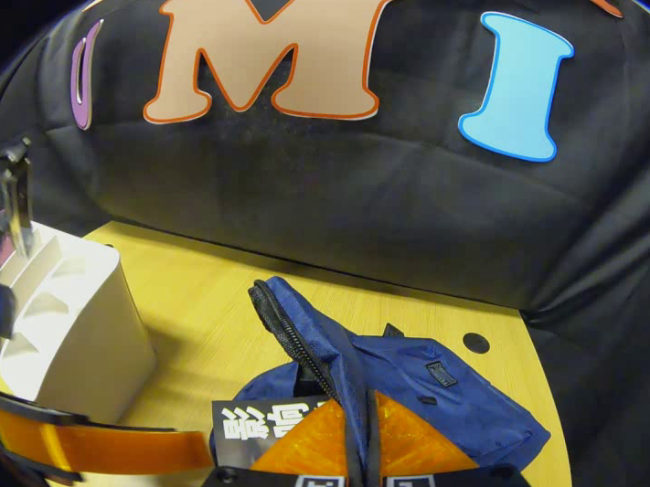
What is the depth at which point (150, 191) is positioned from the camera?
51.1 cm

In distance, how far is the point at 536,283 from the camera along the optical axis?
464 millimetres

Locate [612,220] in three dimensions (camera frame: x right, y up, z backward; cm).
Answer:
(51.6, 7.0, -33.8)

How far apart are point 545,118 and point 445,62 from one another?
17.5cm

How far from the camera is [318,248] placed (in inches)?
21.04

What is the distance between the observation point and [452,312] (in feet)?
1.737

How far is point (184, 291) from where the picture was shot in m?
0.489

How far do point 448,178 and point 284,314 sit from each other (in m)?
0.364

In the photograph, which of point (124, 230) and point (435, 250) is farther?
point (124, 230)

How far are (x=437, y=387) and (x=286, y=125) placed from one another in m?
0.471

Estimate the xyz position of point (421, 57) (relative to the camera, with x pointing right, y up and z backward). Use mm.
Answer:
(121, 305, -316)

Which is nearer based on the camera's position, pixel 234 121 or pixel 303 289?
pixel 234 121

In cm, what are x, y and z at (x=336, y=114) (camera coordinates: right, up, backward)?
(1.1, 21.5, -39.1)

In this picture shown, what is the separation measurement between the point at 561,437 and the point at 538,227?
1.345 ft

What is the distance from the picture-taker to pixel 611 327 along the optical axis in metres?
0.411

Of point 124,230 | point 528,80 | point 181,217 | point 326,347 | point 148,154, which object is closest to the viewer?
point 326,347

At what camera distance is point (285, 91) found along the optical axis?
0.374m

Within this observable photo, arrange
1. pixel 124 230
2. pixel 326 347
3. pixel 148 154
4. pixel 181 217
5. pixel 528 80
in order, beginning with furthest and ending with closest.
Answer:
pixel 124 230
pixel 181 217
pixel 148 154
pixel 528 80
pixel 326 347

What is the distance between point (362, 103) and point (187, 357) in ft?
1.571

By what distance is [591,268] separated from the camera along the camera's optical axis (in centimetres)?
39.9

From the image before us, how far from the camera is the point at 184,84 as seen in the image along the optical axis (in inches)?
14.13

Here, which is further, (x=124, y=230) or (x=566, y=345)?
(x=124, y=230)

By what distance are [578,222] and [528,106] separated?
0.249 meters
